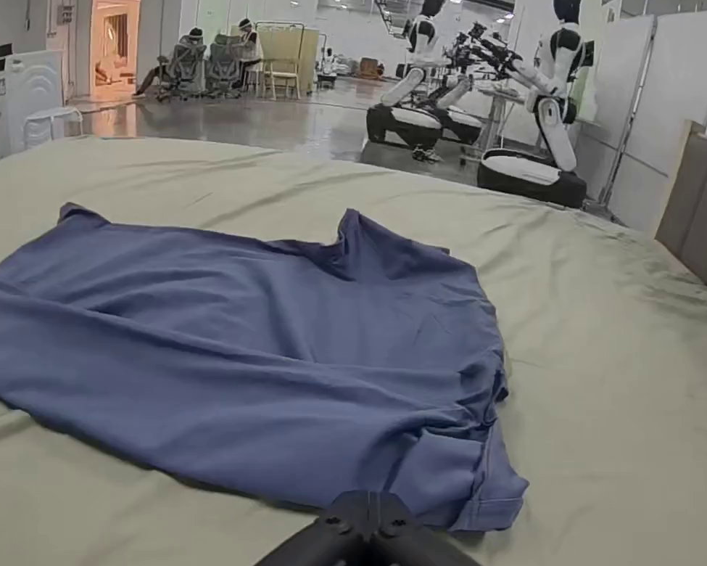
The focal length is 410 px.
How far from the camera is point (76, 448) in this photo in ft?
0.784

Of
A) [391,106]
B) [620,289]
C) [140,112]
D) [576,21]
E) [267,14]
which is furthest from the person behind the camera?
[267,14]

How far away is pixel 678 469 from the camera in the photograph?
0.946 feet

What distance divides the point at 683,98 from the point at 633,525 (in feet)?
9.961

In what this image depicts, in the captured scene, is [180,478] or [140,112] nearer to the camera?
[180,478]

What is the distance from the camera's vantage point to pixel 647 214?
244.1 centimetres

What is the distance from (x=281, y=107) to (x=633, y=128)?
4.736 metres

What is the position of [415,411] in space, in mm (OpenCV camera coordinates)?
(47, 98, 303)

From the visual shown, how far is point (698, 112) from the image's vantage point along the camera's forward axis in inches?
73.17

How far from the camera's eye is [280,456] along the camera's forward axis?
0.847 ft

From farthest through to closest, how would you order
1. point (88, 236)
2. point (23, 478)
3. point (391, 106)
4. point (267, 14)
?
point (267, 14), point (391, 106), point (88, 236), point (23, 478)

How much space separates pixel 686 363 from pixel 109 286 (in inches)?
29.81

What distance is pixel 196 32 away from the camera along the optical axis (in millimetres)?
5223

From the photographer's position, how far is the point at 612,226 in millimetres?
1021

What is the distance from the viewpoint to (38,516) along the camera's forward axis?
0.610 feet

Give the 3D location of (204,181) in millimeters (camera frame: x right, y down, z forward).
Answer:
(-300, -210, 792)

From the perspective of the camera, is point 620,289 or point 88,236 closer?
point 88,236

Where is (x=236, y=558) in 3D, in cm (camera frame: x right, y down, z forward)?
(-7.0, 15.8, 19.8)

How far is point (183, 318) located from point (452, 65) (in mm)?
3894

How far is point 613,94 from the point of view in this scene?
9.901 ft

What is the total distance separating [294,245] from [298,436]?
1.022 feet

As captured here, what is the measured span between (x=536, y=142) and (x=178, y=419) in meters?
5.440

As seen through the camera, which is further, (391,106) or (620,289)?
(391,106)
